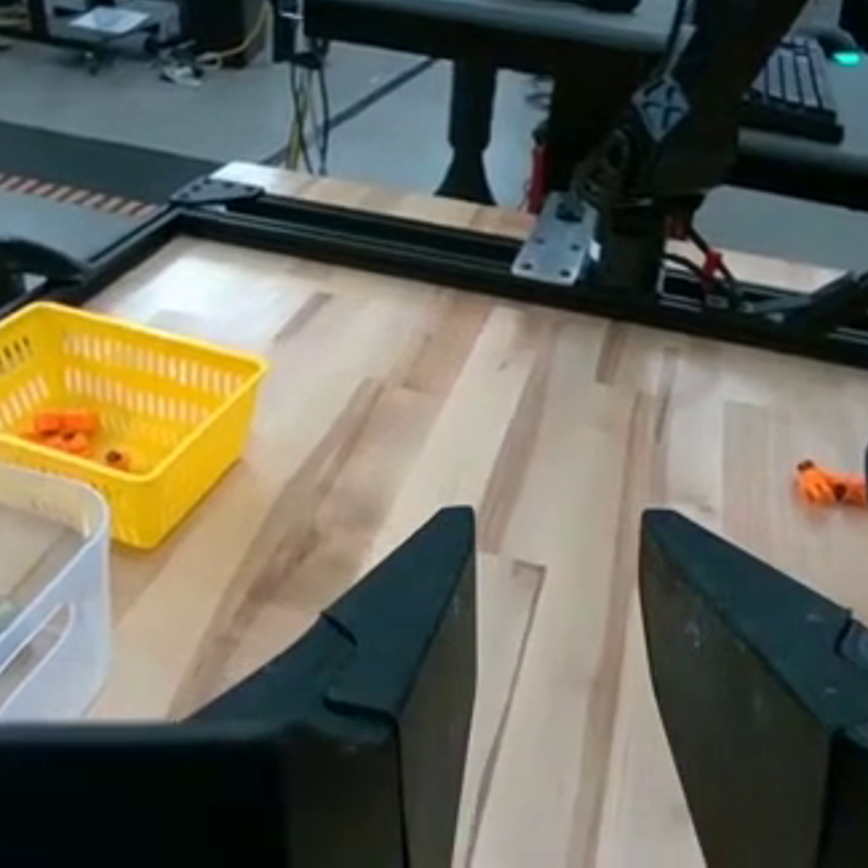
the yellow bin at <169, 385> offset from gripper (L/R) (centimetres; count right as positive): -18.7
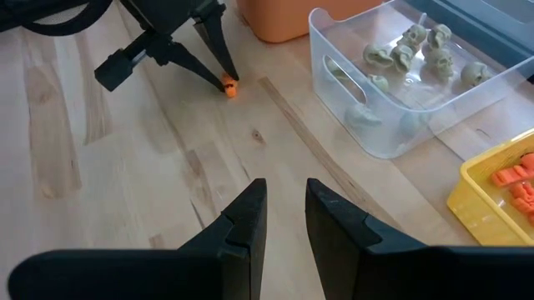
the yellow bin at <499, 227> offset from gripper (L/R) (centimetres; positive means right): 13.8
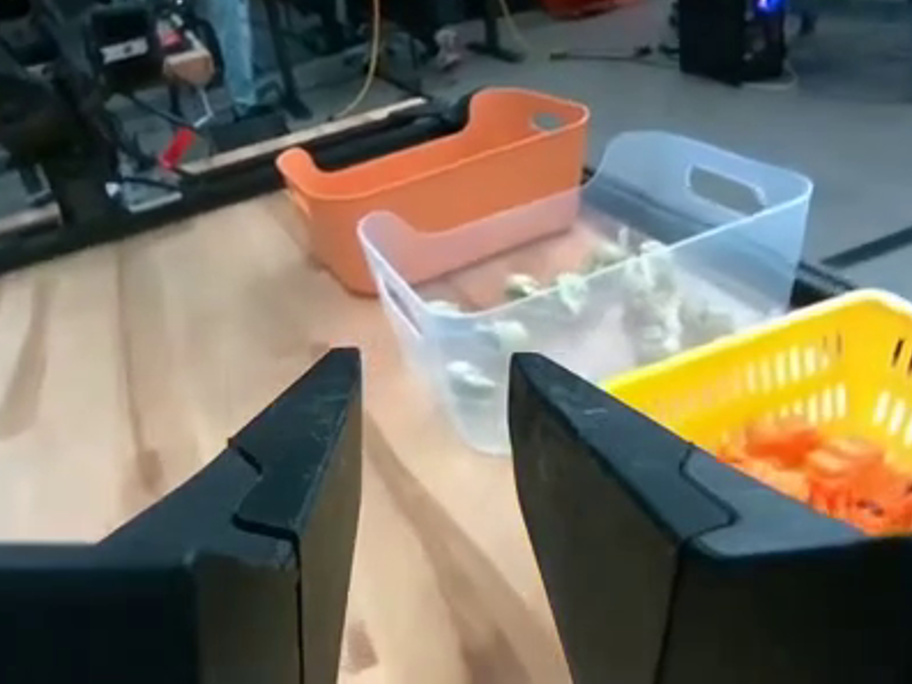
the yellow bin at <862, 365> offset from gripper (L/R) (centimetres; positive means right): 18.5
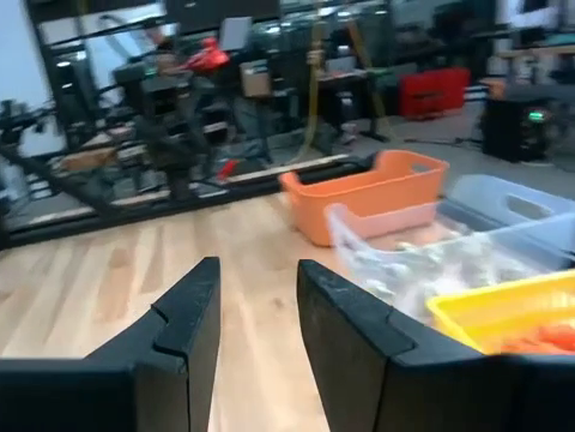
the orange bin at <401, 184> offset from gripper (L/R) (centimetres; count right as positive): 20.4
